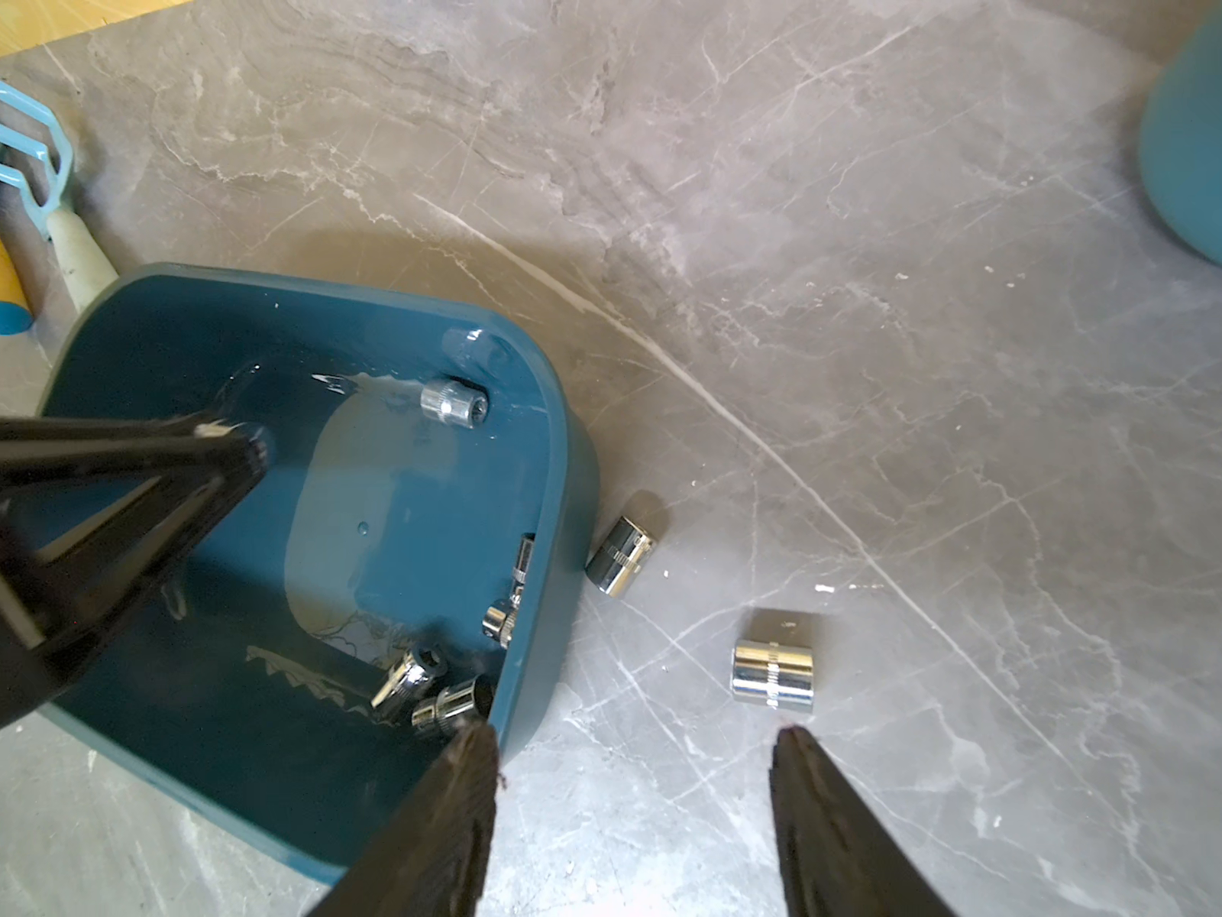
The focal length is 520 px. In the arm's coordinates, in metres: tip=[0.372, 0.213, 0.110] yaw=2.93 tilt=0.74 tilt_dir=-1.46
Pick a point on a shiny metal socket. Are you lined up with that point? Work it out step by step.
Shiny metal socket: pixel (769, 666)
Where the gripper would land if lowered straight down: (700, 673)
Error right in the picture ≈ 0.024 m
Error up in the picture ≈ 0.005 m
Picture right, in the arm's axes = (cos(yaw), sin(yaw)) = (cos(2.93), sin(2.93)) = (-0.978, 0.210)
Picture up, in the arm's axes = (-sin(yaw), cos(yaw)) = (-0.210, -0.978)
Move = error right × picture right + error up × picture up = 0.024 × (-0.978, 0.210) + 0.005 × (-0.210, -0.978) = (-0.025, 0.000) m
Goal = tip + move = (0.372, 0.213) + (-0.025, 0.000) = (0.347, 0.213) m
Distance to move = √((-0.025)² + 0.000²) = 0.025 m
Lined up (within 0.02 m)? 0.025 ≥ 0.02, so no
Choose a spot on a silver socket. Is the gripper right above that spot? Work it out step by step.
Silver socket: pixel (453, 403)
Where the gripper would land if lowered straight down: (700, 673)
Error right in the picture ≈ -0.099 m
Error up in the picture ≈ 0.100 m
Picture right, in the arm's axes = (cos(yaw), sin(yaw)) = (cos(2.93), sin(2.93)) = (-0.978, 0.210)
Picture up, in the arm's axes = (-sin(yaw), cos(yaw)) = (-0.210, -0.978)
Move = error right × picture right + error up × picture up = -0.099 × (-0.978, 0.210) + 0.100 × (-0.210, -0.978) = (0.076, -0.119) m
Goal = tip + move = (0.372, 0.213) + (0.076, -0.119) = (0.448, 0.094) m
Distance to move = √(0.076² + (-0.119)²) = 0.141 m
Lined up (within 0.02 m)? 0.141 ≥ 0.02, so no
